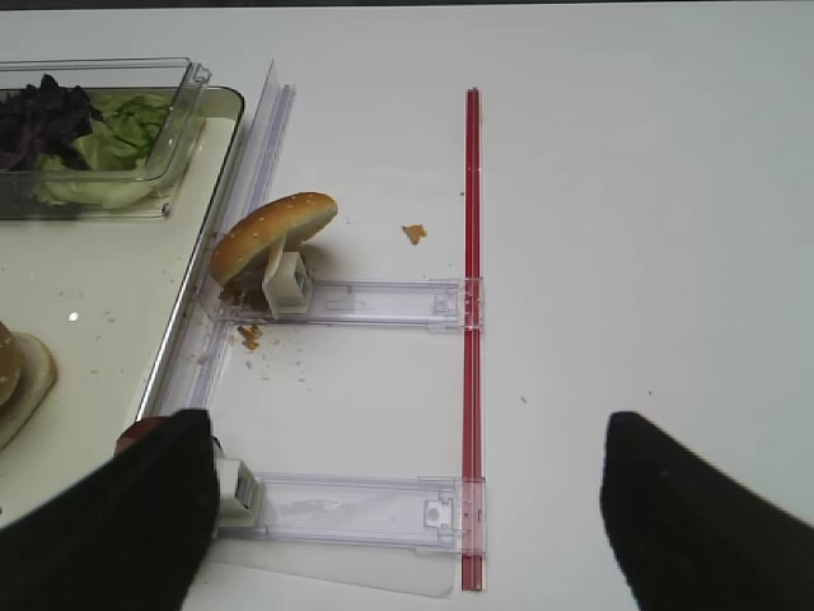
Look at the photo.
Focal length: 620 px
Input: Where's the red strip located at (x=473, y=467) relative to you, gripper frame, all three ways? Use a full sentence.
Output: To bring the fingertips to the red strip located at (x=473, y=467), the gripper must move 0.036 m right, 0.145 m down and 0.183 m forward.
